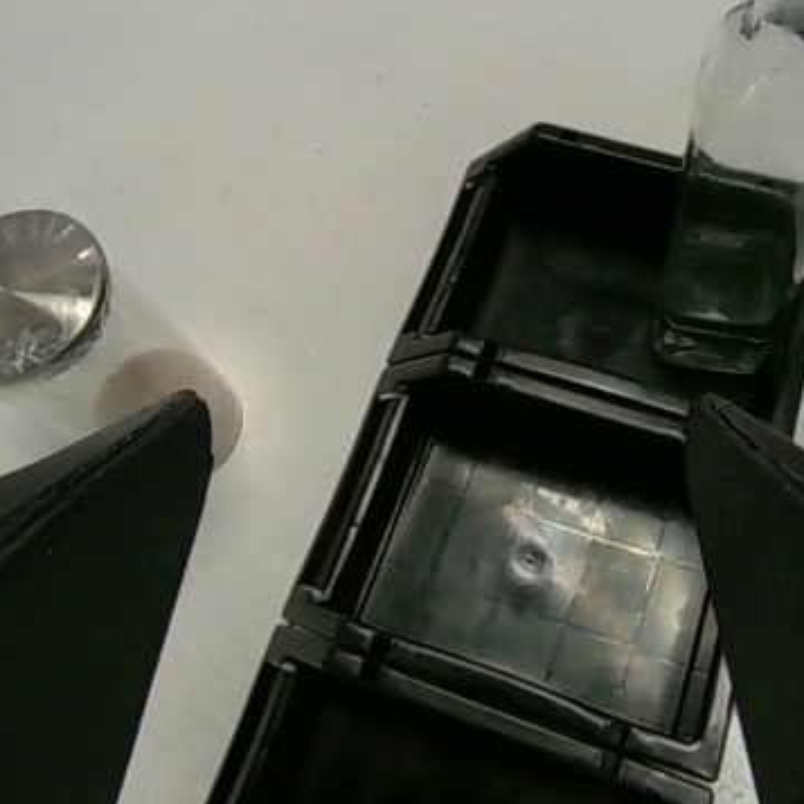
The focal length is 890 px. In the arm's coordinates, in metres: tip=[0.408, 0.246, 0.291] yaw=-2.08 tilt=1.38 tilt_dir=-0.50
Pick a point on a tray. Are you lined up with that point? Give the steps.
Tray: at (352, 751)
Spot straight below the gripper: (525, 642)
Offset right in the picture ≈ -0.075 m
Offset up in the picture ≈ -0.043 m
Picture right, in the arm's axes = (cos(yaw), sin(yaw)) = (cos(-2.08), sin(-2.08)) = (-0.487, -0.873)
Picture up, in the arm's axes = (-sin(yaw), cos(yaw)) = (0.873, -0.487)
Move = offset right × picture right + offset up × picture up = -0.075 × (-0.487, -0.873) + (-0.043) × (0.873, -0.487) = (-0.001, 0.086) m
Goal = tip + move = (0.408, 0.246) + (-0.001, 0.086) = (0.407, 0.332) m
Length of the move = √((-0.001)² + 0.086²) = 0.086 m
Lined up (within 0.02 m)? 0.086 ≥ 0.02, so no
